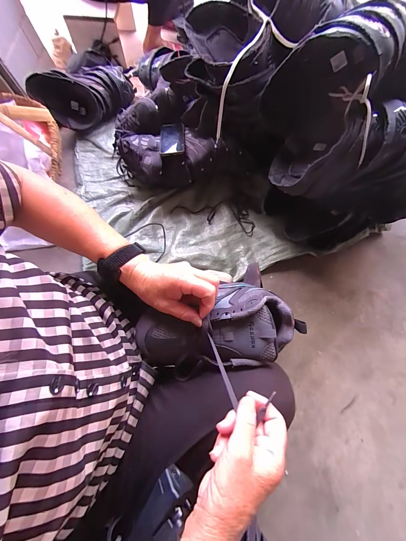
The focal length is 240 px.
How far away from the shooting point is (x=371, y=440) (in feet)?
2.21

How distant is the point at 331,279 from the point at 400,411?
0.42 metres

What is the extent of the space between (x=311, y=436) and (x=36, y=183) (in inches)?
34.82

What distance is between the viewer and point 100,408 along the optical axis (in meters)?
0.27

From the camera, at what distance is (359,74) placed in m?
0.47

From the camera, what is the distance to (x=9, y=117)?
63.7 centimetres

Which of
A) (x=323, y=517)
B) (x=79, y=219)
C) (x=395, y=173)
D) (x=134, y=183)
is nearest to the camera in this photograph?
(x=79, y=219)

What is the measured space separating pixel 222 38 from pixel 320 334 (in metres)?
0.89

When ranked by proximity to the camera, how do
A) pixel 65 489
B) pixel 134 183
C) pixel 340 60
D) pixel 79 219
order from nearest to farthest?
pixel 65 489
pixel 79 219
pixel 340 60
pixel 134 183

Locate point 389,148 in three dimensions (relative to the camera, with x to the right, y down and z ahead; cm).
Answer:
(39.9, -26.1, 46.9)

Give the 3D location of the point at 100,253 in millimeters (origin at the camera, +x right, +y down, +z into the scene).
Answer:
(-138, -25, 332)

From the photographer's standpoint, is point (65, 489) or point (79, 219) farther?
point (79, 219)

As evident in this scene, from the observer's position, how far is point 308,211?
2.336ft

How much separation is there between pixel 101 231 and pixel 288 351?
25.64 inches

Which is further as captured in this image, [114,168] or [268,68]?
[114,168]

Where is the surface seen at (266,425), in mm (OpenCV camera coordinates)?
(73, 175, 276)

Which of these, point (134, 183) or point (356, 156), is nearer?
point (356, 156)

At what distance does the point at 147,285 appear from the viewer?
32.8 centimetres

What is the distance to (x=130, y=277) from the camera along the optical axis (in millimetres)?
335

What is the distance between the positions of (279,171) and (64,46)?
4.061ft

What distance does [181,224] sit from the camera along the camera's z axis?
2.826 feet

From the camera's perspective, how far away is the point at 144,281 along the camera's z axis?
33.0 cm

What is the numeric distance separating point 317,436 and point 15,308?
2.707ft
